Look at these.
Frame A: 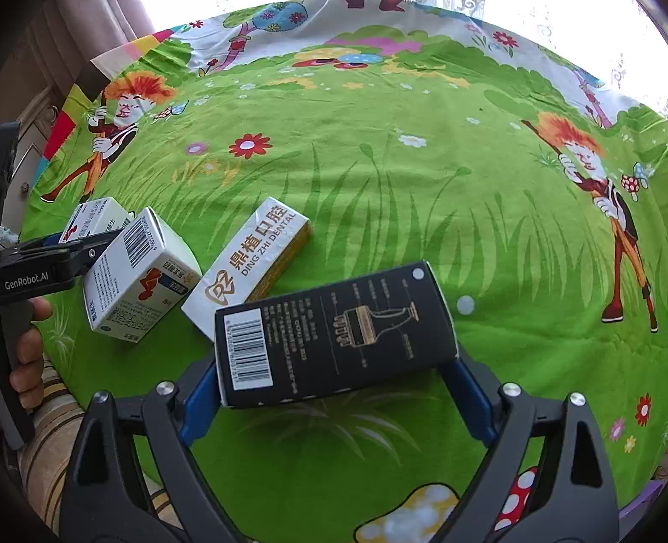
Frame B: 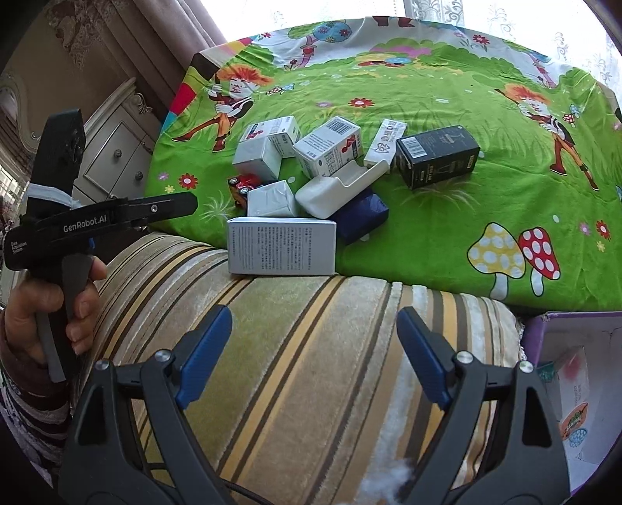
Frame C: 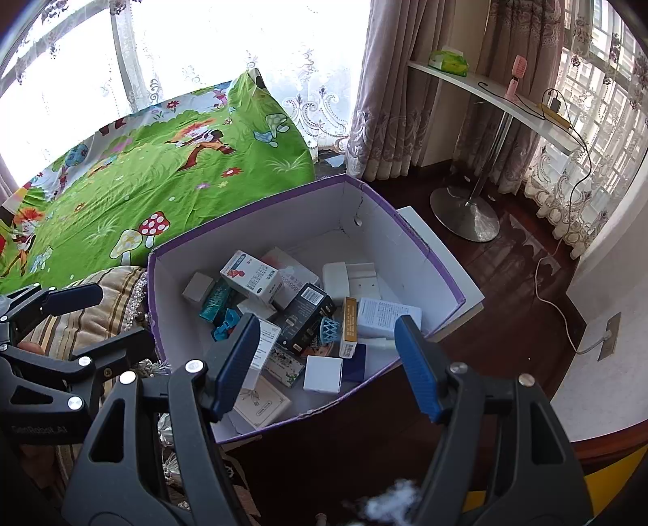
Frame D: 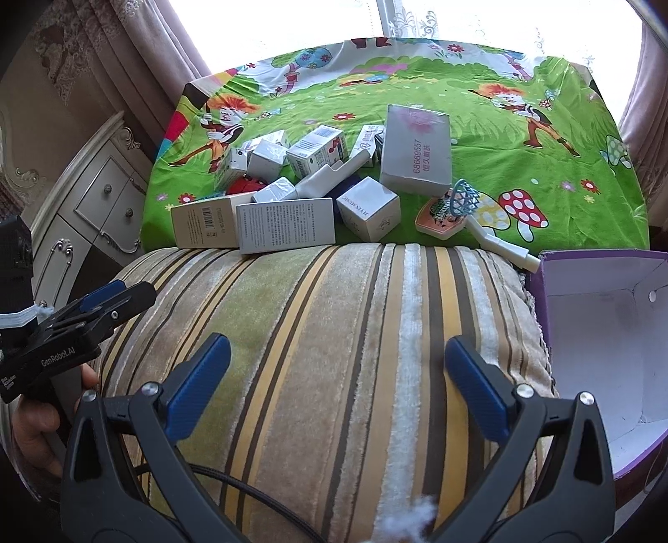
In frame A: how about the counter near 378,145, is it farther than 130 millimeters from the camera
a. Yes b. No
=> a. Yes
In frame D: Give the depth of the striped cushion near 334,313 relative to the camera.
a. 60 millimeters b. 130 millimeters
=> b. 130 millimeters
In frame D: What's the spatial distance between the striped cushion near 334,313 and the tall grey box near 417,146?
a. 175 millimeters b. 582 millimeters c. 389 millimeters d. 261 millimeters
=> a. 175 millimeters
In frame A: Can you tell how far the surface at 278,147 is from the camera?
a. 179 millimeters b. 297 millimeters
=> a. 179 millimeters
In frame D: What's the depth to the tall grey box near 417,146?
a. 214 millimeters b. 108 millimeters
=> a. 214 millimeters
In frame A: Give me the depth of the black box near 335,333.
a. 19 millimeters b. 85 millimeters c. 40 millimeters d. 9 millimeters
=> b. 85 millimeters
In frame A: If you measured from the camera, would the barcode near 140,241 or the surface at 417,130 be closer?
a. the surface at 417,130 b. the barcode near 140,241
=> b. the barcode near 140,241
